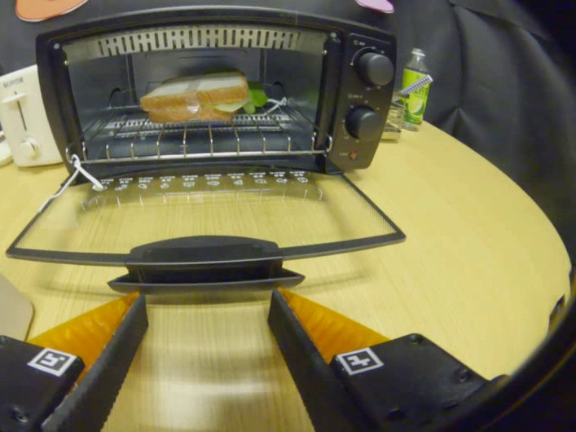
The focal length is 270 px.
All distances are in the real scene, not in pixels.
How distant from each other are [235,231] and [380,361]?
16.8 cm

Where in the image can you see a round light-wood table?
[457,222]

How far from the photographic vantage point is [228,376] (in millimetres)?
125

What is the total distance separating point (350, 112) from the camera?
23.2cm

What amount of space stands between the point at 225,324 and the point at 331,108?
22.0cm

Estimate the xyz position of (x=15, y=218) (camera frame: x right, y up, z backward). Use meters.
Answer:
(-0.280, -0.010, -0.170)

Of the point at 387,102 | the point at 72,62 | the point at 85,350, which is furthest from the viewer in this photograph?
the point at 387,102

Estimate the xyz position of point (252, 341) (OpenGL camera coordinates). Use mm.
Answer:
(-16, -88, -146)

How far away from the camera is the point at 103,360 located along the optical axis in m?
0.069

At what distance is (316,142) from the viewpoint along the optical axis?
256 millimetres

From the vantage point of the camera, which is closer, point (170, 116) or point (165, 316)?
point (165, 316)

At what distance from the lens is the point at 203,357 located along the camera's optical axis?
0.131 meters

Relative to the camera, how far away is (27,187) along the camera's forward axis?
0.686ft

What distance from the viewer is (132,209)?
21.4 cm

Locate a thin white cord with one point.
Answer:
(77, 169)

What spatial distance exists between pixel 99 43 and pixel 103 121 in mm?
121

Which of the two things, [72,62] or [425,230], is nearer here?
[72,62]

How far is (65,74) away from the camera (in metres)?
0.134

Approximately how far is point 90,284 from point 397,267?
0.800 feet
